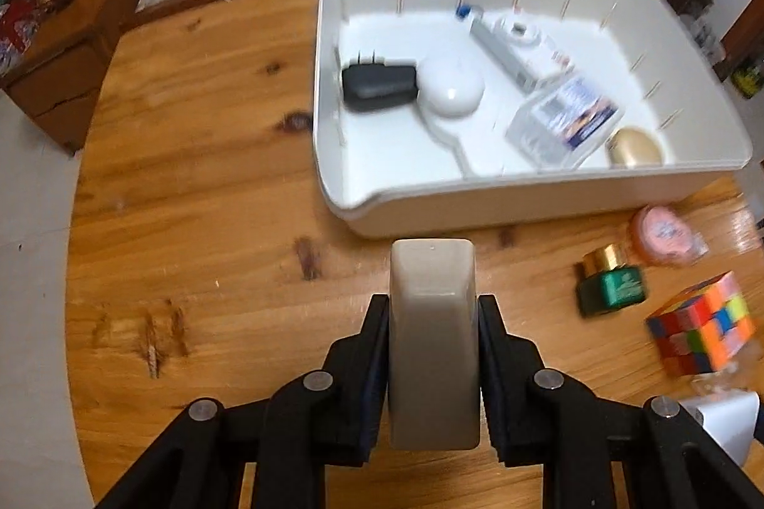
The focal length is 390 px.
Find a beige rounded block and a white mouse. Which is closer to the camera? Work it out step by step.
Beige rounded block: at (433, 292), depth ~ 9.3 cm
White mouse: at (450, 82), depth ~ 25.9 cm
Comparison: 9.3 < 25.9
Closer to the camera: beige rounded block
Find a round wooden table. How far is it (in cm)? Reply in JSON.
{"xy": [211, 178], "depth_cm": 25.7}
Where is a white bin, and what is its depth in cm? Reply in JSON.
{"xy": [492, 203], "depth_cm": 21.0}
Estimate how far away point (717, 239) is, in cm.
28.2
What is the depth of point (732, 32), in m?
1.112
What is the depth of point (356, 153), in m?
0.274
